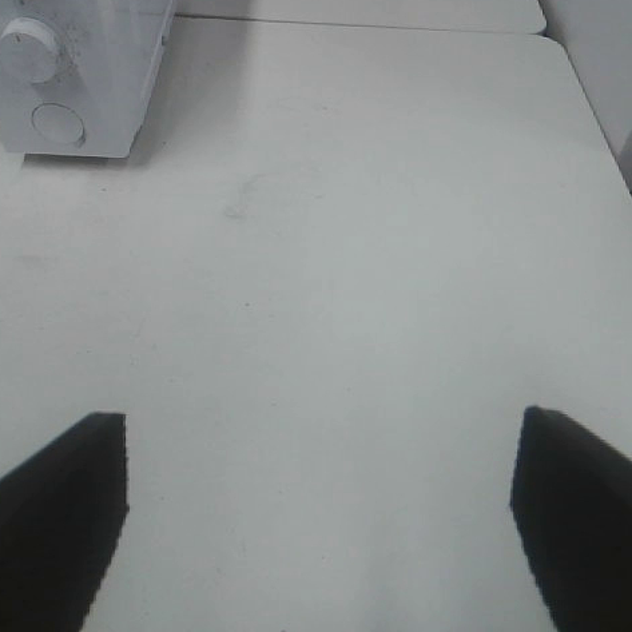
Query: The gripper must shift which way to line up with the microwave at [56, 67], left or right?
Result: left
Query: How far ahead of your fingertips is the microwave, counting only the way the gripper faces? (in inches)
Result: 14.2 inches
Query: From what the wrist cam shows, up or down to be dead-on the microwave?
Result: up
